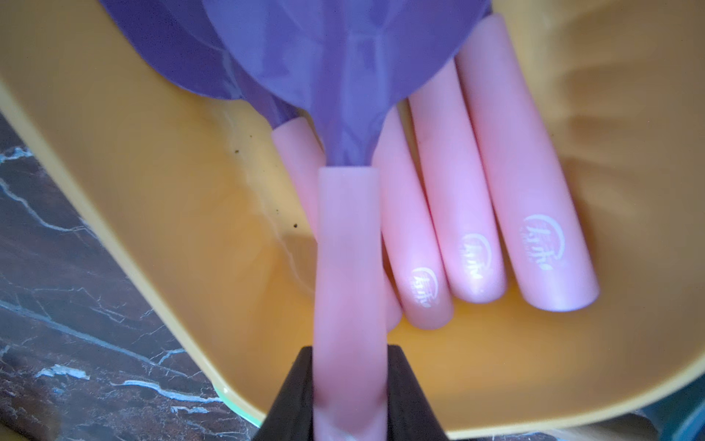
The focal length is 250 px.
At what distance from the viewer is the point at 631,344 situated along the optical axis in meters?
0.081

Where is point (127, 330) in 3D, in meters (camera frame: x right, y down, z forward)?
(-0.168, 0.078, 0.186)

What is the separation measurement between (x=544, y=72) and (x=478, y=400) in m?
0.122

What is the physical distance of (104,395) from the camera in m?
0.223

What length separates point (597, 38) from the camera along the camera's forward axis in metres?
0.078

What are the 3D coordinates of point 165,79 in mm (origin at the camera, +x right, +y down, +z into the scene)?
(-71, -50, 94)

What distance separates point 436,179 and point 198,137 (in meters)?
0.098

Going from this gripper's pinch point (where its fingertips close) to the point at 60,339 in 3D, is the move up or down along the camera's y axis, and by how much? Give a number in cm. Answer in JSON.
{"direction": "down", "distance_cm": 3.9}

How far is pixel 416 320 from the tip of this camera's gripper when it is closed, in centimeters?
3.9

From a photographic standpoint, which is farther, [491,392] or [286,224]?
[286,224]

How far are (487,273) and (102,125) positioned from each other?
136 mm

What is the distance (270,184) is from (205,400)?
20.2 cm

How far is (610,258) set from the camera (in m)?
0.088

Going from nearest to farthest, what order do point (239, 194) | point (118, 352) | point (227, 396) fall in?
point (227, 396)
point (239, 194)
point (118, 352)

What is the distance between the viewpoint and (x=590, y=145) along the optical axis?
0.089 meters

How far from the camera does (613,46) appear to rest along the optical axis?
2.94 inches

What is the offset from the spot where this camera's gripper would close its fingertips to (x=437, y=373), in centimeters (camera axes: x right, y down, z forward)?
(3.8, 1.4, 1.4)

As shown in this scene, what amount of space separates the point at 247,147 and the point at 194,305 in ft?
0.225

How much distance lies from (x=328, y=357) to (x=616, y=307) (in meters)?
0.101

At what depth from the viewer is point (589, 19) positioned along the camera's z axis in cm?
7.9

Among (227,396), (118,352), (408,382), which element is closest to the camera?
(408,382)

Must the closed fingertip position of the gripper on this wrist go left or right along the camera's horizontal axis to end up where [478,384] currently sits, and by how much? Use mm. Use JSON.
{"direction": "right", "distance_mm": 52}

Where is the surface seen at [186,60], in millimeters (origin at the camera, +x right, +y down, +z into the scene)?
(-61, -55, 92)

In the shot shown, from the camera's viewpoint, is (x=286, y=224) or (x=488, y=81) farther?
(x=286, y=224)

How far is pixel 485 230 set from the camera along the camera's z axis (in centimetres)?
9.3

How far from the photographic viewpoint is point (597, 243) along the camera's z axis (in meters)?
0.092
